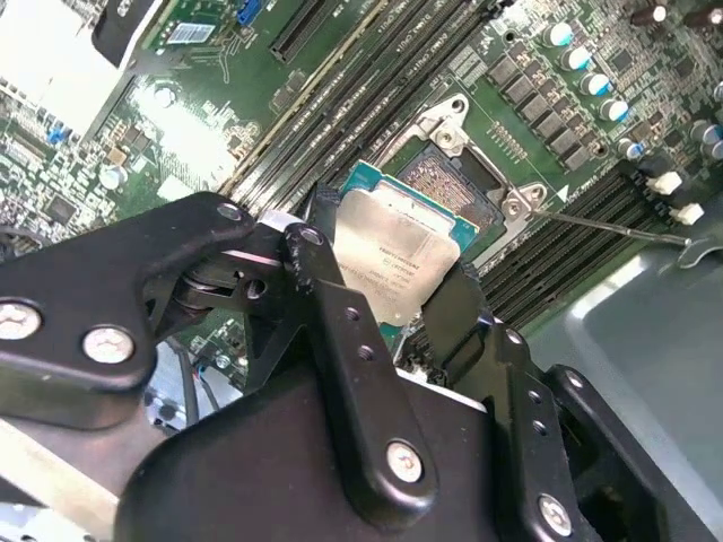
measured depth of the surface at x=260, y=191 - 207 mm.
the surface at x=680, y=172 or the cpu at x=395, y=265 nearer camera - The cpu at x=395, y=265.
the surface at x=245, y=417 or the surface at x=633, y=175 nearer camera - The surface at x=245, y=417.
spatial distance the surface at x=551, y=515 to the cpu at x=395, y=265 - 92 mm.
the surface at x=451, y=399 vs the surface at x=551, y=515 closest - The surface at x=551, y=515.
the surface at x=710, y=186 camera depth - 209 mm.
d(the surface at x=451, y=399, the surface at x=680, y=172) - 172 mm.
